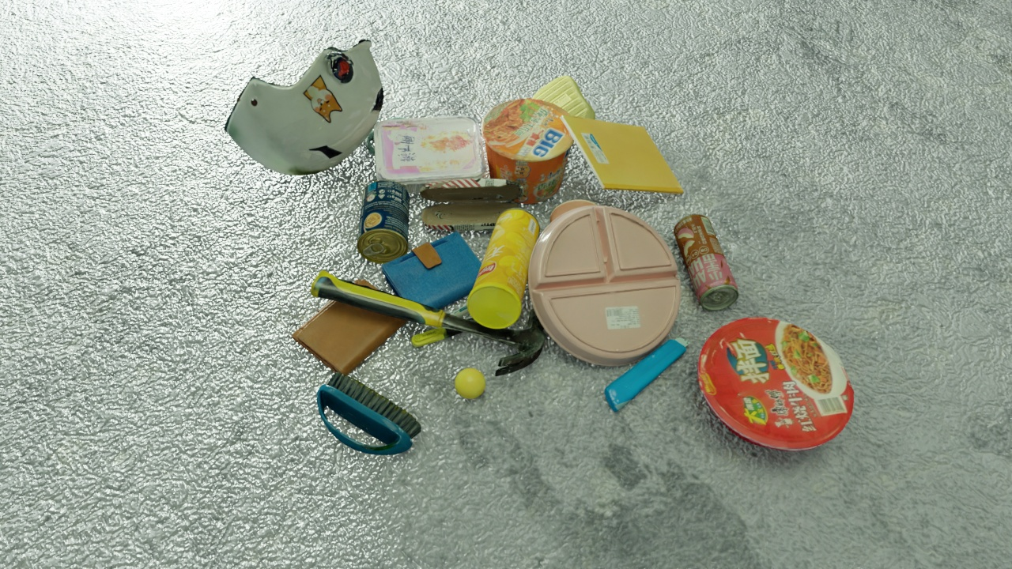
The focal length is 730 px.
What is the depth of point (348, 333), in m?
0.993
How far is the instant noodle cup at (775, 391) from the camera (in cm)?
93.2
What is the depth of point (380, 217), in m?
1.065
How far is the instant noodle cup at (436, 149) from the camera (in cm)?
118.4
